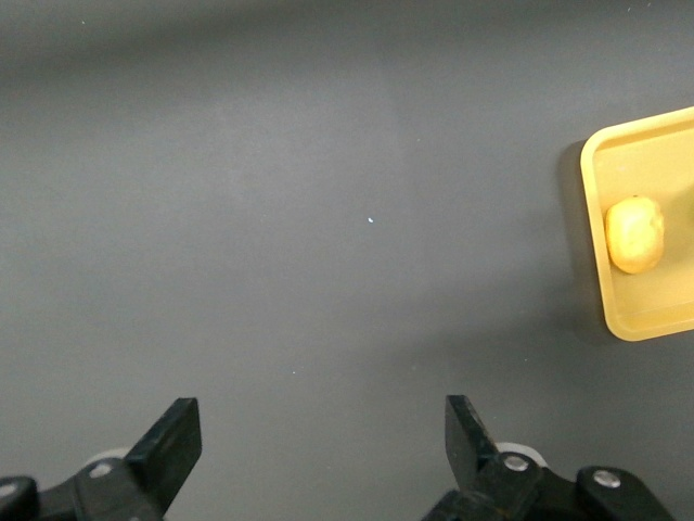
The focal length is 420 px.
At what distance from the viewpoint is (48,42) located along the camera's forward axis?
1.668ft

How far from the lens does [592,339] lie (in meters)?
0.545

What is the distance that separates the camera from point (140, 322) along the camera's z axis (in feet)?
1.812

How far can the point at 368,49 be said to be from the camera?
0.502 metres

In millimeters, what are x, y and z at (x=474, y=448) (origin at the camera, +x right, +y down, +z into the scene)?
(34, 51, 116)

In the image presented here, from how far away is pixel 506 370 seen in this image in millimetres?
552

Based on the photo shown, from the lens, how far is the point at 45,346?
55.9 cm

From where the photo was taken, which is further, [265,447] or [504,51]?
[265,447]

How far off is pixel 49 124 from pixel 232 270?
0.291 meters

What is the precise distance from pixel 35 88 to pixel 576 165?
67.5cm

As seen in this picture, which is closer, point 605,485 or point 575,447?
point 605,485

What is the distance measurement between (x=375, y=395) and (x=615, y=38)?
20.82 inches

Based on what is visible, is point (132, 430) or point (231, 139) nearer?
point (231, 139)

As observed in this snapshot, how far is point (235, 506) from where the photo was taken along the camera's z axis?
0.585 metres

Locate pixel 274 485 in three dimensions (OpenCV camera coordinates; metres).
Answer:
(-0.105, 0.306, 0.580)

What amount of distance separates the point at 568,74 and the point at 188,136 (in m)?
0.470

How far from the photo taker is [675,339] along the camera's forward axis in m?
0.543

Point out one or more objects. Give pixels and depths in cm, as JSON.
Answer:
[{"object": "tray", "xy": [600, 186], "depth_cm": 51.5}, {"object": "potato", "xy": [635, 233], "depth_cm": 47.8}]
